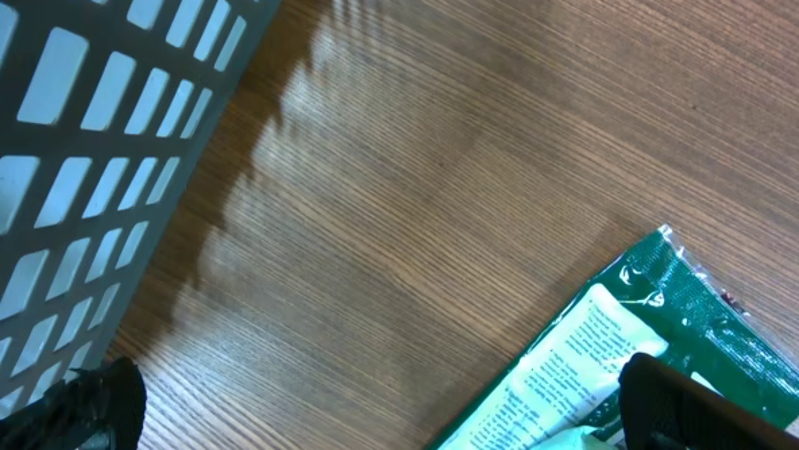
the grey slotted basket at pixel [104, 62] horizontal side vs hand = left
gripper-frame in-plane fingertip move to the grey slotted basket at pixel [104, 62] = left: 9.3 cm and up: 5.8 cm
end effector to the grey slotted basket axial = 7.8 cm
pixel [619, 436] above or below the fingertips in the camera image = below
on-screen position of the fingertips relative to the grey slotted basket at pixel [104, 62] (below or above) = below
